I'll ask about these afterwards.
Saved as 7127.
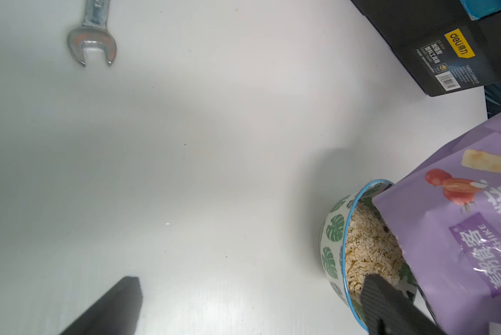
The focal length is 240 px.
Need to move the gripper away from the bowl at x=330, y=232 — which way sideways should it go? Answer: Left
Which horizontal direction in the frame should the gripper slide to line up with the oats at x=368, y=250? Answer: Right
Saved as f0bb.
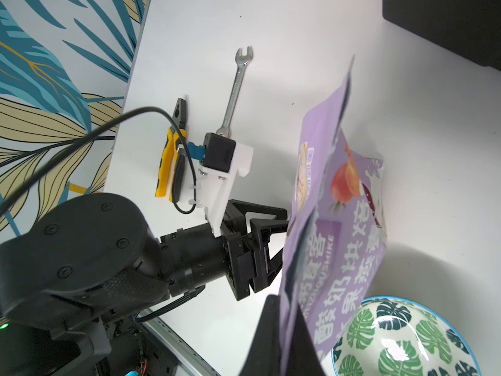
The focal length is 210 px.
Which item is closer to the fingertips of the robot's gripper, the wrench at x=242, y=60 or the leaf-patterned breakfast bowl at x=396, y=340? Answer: The leaf-patterned breakfast bowl
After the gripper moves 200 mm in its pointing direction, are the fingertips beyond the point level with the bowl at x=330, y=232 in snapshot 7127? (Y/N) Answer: Y
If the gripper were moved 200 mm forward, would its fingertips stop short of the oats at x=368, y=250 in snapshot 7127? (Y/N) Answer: N
